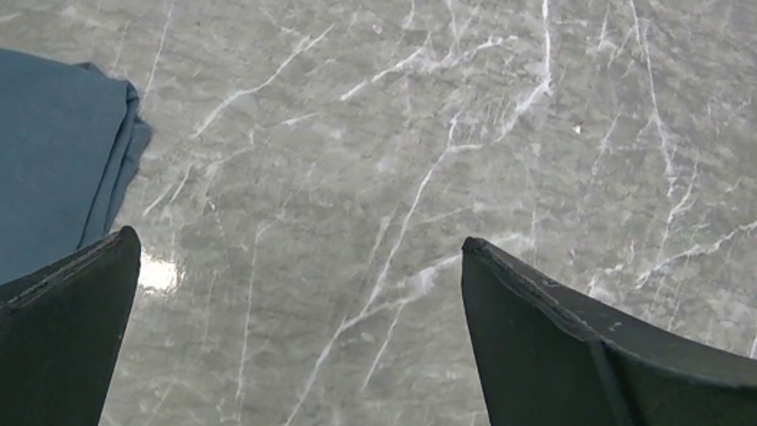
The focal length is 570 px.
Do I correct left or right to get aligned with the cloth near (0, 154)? To center on the cloth near (0, 154), the arm must translate left.
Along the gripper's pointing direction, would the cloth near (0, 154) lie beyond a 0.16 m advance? No
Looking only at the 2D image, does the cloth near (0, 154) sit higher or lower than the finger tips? In the 2D image, the cloth near (0, 154) appears higher than the finger tips.
